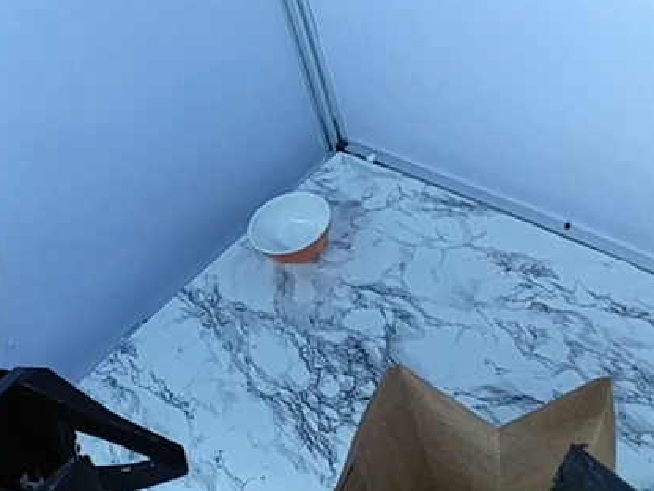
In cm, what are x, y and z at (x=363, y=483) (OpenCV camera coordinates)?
(1.8, 12.1, 25.7)

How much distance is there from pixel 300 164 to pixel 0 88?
1.728ft

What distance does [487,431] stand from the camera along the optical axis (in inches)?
9.87

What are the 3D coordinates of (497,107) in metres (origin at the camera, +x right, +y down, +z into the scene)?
(0.220, -0.176, 0.662)

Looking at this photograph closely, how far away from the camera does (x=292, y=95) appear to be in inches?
34.24

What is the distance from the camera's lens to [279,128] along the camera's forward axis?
880mm

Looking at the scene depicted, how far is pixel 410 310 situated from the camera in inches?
25.97

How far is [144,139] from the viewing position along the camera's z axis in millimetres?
710

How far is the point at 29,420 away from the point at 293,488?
1.268ft

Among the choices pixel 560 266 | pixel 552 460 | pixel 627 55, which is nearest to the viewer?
pixel 552 460

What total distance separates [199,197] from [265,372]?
0.308 metres

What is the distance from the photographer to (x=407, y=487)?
32.5cm

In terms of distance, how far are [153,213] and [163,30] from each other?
0.859 feet

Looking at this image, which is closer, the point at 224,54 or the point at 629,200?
the point at 629,200

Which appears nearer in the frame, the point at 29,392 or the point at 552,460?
the point at 29,392

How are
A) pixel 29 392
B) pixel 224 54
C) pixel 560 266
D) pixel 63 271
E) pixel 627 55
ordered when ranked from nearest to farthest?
pixel 29 392 < pixel 627 55 < pixel 560 266 < pixel 63 271 < pixel 224 54

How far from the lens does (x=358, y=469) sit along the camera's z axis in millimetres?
249

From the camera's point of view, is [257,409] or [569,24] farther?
[257,409]

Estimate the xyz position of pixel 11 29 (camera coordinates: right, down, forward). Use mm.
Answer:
(-365, -246, 521)

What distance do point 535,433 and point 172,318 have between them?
59.6 cm

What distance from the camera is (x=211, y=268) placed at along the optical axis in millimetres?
801

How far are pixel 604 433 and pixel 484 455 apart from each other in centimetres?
6.9

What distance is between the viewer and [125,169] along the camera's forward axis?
0.705 meters
